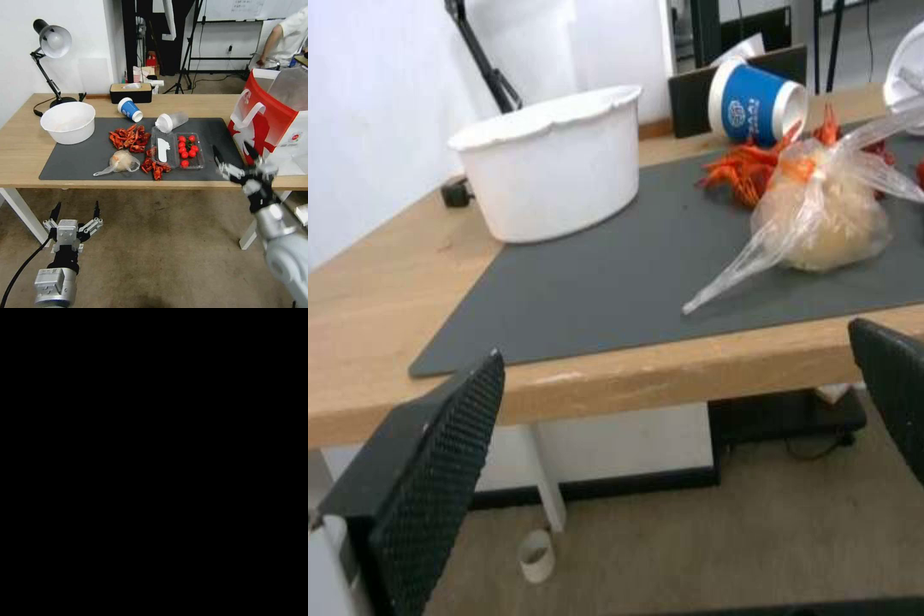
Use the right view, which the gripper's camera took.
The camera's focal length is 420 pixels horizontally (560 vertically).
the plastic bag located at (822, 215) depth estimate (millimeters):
255
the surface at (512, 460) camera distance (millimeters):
1223
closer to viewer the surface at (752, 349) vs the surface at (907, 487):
surface at (752, 349)
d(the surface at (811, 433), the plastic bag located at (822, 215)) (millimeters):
1038
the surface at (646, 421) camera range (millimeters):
1119
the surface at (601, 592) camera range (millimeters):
1005
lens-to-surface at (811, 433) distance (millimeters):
1149
